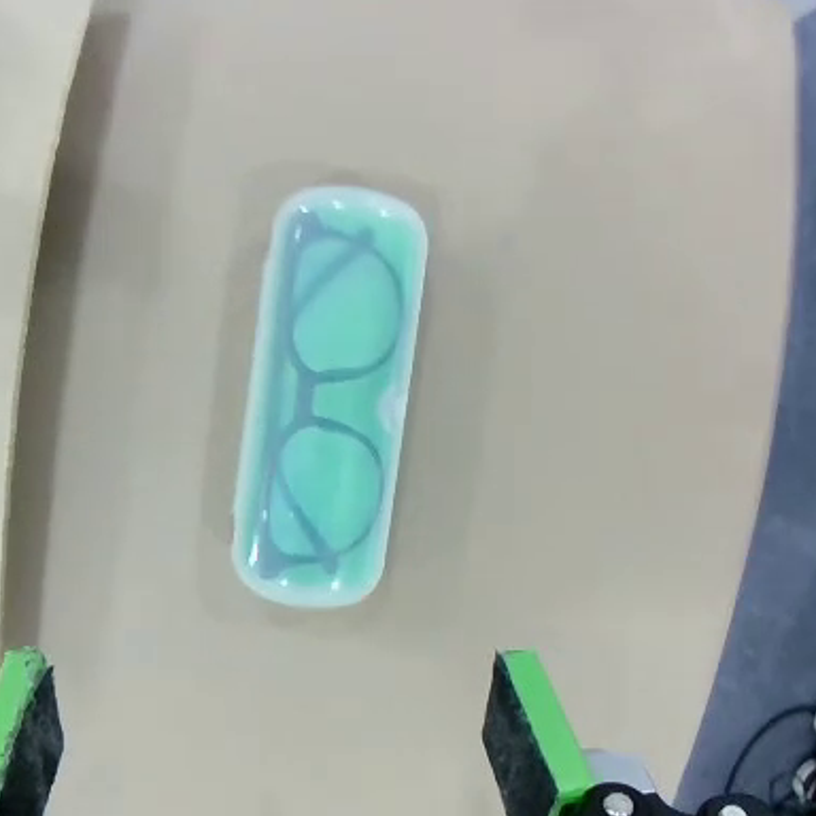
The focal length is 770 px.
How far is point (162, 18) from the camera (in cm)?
28.9
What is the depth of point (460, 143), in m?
0.301
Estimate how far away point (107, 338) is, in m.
0.307
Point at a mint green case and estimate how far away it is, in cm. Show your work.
Position in the image: (332, 400)
Edge pixels: (298, 607), (356, 188)
Apparent size = sqrt((356 - 298)^2 + (607 - 188)^2) = 423 px
True size: about 17.3 cm
Distance = focal length * true size / apparent size = 770 * 17.3 / 423 = 31.5 cm
